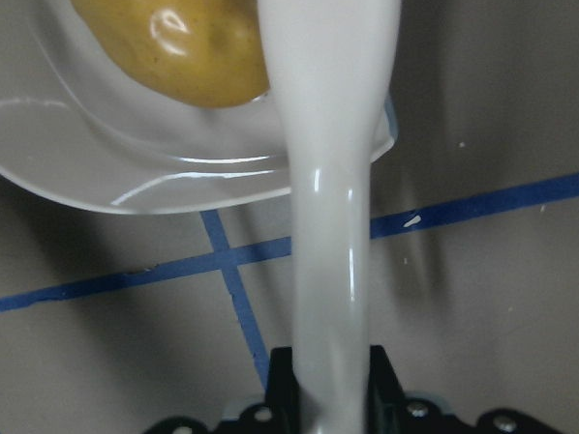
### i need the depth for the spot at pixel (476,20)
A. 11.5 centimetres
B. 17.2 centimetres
B. 17.2 centimetres

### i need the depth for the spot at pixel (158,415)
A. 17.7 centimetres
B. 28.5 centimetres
B. 28.5 centimetres

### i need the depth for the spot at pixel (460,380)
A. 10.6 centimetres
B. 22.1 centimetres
B. 22.1 centimetres

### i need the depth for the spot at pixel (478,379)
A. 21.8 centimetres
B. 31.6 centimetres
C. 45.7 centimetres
A. 21.8 centimetres

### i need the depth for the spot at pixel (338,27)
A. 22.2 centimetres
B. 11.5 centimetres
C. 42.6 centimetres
B. 11.5 centimetres

